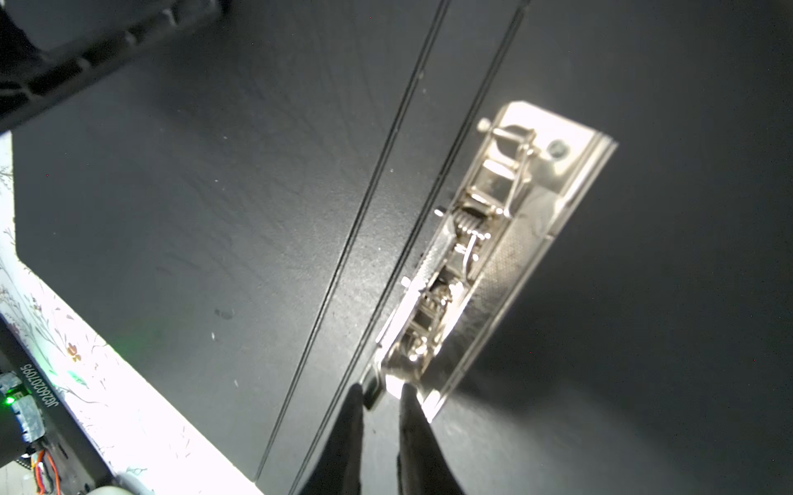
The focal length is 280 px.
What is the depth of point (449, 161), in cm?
8.5
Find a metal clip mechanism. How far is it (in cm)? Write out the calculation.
Pixel: (484, 239)
Edges: (371, 397), (560, 116)
Span in the image = √((560 - 371)² + (397 - 116)²) = 339 px
Actual span ≈ 10.3 cm
Distance = focal length × actual span / span in the image = 280 × 10.3 / 339 = 8.5 cm
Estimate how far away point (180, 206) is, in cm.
13.2
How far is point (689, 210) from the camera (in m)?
0.07
